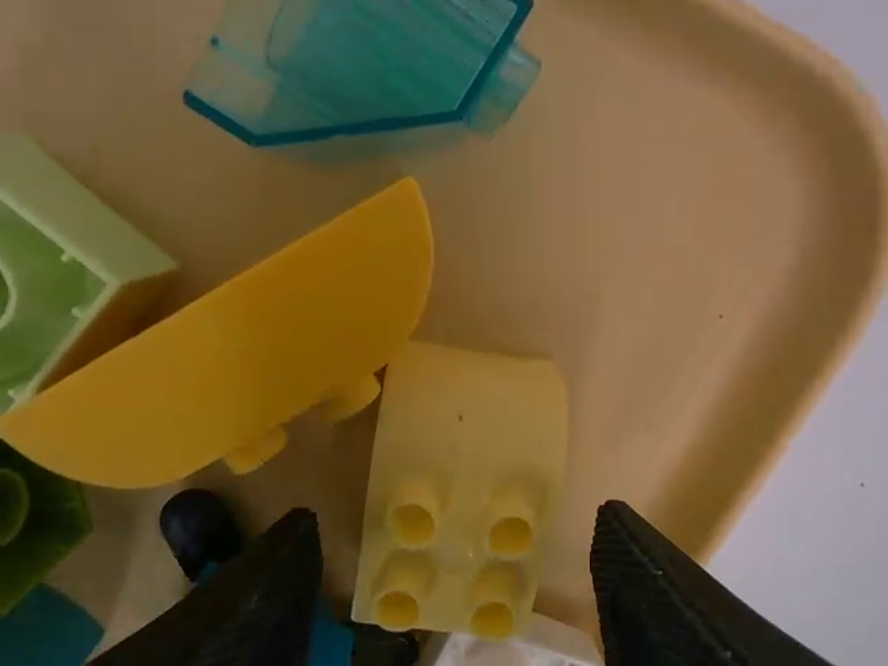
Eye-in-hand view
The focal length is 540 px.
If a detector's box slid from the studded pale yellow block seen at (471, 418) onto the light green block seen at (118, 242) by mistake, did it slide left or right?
Left.
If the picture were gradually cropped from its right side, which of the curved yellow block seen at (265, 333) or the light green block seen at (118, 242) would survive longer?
The light green block.
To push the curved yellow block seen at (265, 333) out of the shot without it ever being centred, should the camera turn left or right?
Right.
